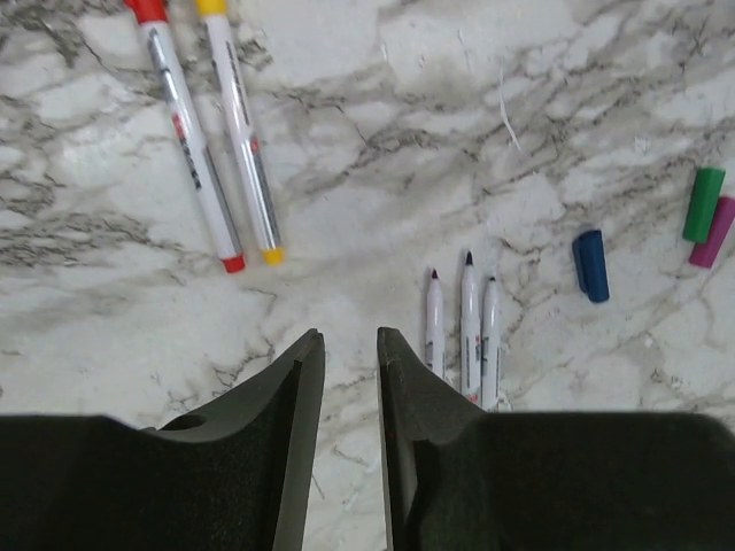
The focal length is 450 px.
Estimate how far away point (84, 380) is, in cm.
20.5
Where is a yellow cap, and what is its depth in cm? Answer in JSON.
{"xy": [273, 255], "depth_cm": 20.0}
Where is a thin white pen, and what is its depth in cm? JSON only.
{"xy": [490, 309], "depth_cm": 23.9}
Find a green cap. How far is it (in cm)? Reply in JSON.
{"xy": [708, 184], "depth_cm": 24.5}
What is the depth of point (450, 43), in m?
0.199
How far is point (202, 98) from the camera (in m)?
0.183
